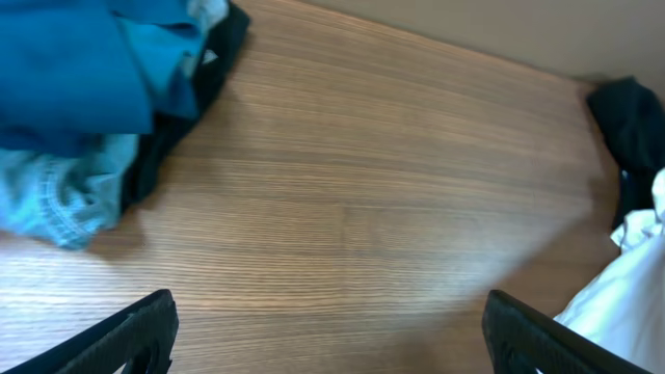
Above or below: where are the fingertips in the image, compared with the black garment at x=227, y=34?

below

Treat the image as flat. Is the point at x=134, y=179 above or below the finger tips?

above

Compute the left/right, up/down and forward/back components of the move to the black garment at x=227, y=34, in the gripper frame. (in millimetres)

110 millimeters to the left / 62 millimeters up / 312 millimeters forward

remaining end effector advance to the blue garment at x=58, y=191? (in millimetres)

roughly 114 millimeters

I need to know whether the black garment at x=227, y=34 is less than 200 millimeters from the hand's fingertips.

no

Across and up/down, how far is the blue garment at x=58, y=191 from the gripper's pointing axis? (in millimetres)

170 millimeters to the left / 21 millimeters down

